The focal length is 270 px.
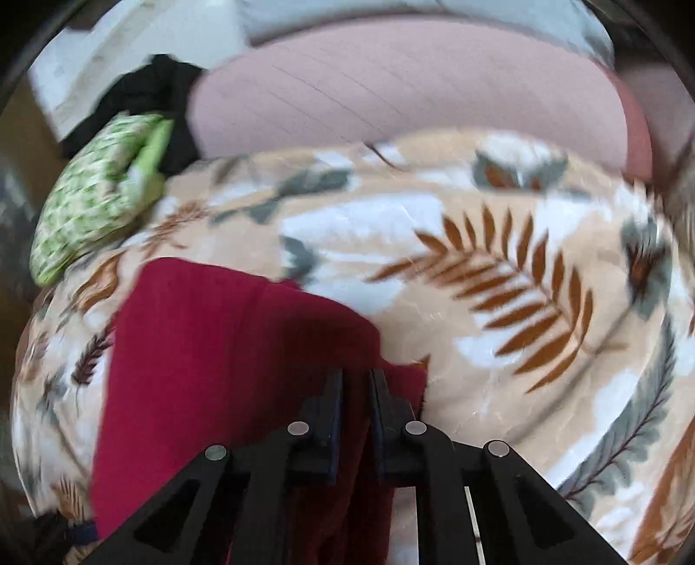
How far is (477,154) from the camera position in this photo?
21.9 cm

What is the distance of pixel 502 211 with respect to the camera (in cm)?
17.2

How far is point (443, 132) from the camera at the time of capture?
22.7 centimetres

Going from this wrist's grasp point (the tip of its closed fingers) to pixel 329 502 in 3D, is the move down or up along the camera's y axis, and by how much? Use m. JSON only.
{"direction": "down", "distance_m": 0.041}

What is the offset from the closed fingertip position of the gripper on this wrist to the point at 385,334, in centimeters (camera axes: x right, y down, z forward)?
(2.2, -2.0, 4.0)

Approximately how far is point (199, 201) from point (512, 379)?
16.63 inches

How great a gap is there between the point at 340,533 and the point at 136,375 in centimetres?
13.8

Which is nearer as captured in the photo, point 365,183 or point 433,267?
point 433,267

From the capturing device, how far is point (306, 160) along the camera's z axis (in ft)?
0.92

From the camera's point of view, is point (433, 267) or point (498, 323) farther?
point (433, 267)

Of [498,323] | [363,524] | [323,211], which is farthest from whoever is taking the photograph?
[323,211]

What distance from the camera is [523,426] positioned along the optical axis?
4.59 inches

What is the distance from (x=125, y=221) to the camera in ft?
0.95

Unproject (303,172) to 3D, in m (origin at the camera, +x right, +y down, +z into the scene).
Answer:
(-0.053, -0.158, 0.281)

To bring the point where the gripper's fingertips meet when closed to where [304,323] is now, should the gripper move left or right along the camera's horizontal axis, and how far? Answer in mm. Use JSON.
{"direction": "left", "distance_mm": 23}

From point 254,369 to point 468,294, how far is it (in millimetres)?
142

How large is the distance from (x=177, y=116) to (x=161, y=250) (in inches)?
9.94

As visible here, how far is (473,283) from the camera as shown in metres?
0.17

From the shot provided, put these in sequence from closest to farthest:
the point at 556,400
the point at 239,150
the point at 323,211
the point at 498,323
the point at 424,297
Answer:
1. the point at 556,400
2. the point at 498,323
3. the point at 424,297
4. the point at 323,211
5. the point at 239,150

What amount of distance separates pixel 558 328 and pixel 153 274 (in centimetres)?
28.6

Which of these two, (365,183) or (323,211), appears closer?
(323,211)

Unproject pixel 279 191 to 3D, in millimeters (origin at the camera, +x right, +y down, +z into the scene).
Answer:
(-80, -135, 284)

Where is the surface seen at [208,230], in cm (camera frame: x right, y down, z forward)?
(-13.8, -7.7, 23.1)

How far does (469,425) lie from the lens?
12.8cm

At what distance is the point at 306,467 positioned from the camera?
6.4 centimetres

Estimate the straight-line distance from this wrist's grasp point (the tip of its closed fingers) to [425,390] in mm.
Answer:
47

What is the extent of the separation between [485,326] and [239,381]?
147 mm
